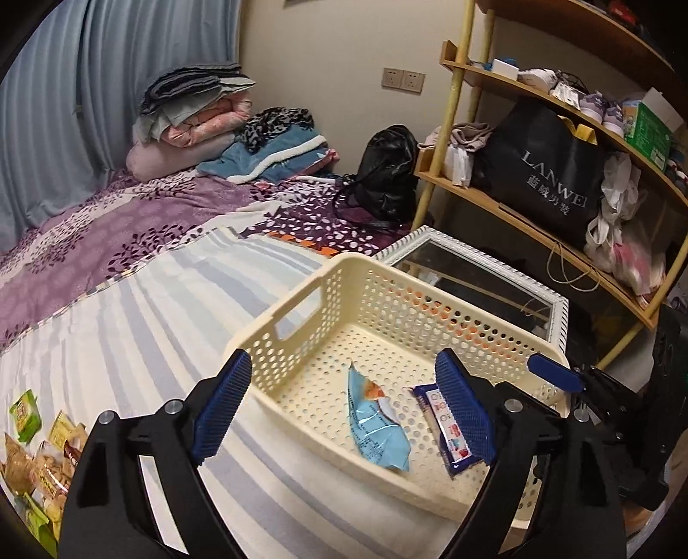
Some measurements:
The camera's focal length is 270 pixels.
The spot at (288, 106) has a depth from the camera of 44 inches.
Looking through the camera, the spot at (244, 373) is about 4 inches away.
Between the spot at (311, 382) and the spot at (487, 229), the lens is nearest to the spot at (311, 382).
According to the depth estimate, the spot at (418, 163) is 23 inches from the camera.
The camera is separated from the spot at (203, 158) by 41 inches.
